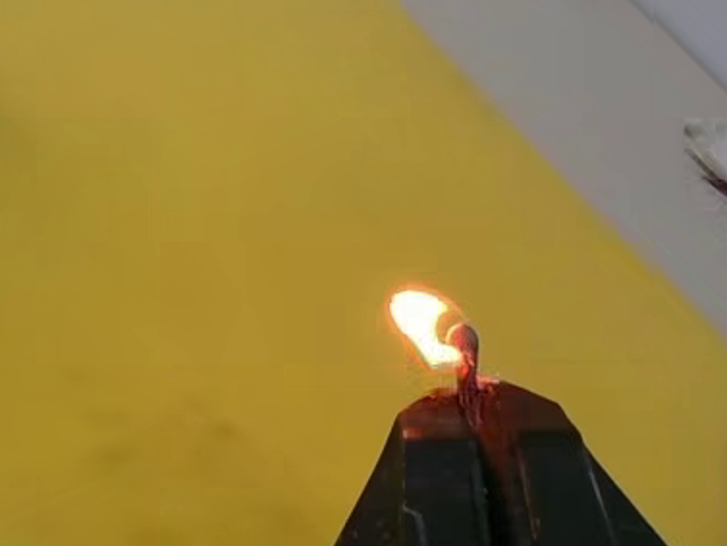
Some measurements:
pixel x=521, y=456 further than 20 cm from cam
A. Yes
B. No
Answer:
B
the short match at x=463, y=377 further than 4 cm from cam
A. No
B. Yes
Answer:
B
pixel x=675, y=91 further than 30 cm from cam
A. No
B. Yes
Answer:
B
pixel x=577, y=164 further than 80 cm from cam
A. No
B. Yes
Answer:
A
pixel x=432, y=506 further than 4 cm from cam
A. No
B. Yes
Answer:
B
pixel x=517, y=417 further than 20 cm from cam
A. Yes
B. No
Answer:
B
